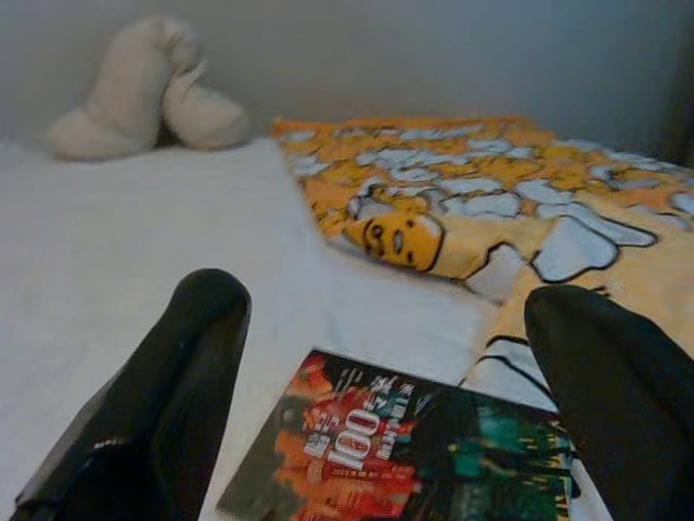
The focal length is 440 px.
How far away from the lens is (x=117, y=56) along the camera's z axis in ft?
3.349

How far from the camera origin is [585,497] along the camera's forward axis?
0.263m

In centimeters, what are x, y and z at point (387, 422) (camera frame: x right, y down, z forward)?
(2.7, 11.4, 30.9)

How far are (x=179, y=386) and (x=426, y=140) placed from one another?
1126mm

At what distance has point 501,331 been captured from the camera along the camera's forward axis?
387 millimetres

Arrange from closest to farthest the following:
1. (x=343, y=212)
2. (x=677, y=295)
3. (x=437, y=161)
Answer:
(x=677, y=295), (x=343, y=212), (x=437, y=161)

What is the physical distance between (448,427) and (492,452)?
0.105ft

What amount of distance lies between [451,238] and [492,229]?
0.163ft

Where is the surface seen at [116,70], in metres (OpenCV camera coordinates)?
(-0.544, -0.444, 1.021)

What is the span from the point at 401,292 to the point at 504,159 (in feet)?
1.986

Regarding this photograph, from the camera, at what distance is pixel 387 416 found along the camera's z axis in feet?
1.028

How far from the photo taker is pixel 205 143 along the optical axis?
3.544 feet

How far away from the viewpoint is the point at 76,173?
3.109ft

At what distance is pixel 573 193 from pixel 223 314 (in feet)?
2.574

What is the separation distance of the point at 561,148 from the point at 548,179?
27.3cm

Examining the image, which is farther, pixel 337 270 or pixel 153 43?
pixel 153 43

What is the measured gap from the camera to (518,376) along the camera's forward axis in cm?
34.8

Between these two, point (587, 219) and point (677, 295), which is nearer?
point (677, 295)

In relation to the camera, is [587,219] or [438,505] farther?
[587,219]

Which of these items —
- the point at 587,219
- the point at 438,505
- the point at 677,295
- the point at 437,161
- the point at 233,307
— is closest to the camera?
the point at 233,307

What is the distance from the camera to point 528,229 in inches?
19.43

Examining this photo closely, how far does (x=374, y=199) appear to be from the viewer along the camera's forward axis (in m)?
0.703

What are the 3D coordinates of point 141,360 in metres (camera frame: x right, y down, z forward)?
(-0.032, 0.016, 0.068)
